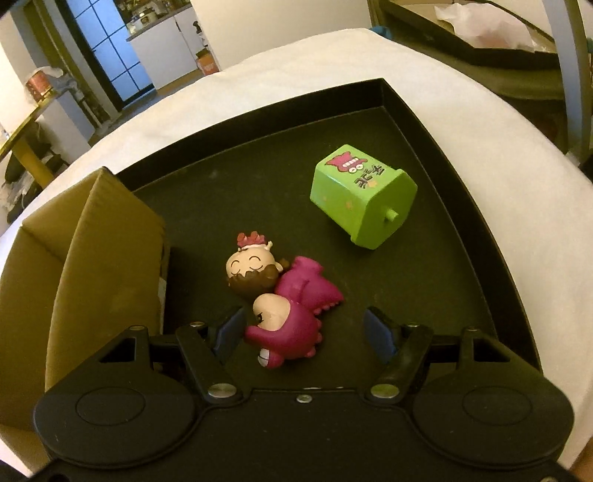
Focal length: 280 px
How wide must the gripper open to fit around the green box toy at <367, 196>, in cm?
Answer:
4.6 centimetres.
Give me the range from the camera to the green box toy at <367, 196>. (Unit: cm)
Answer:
14.0 centimetres.
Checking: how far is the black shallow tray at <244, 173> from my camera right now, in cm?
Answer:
24.2 centimetres.
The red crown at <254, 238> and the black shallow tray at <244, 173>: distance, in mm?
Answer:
94 millimetres.
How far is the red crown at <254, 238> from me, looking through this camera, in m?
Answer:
0.175 metres.
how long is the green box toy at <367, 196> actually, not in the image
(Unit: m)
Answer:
0.064 metres.
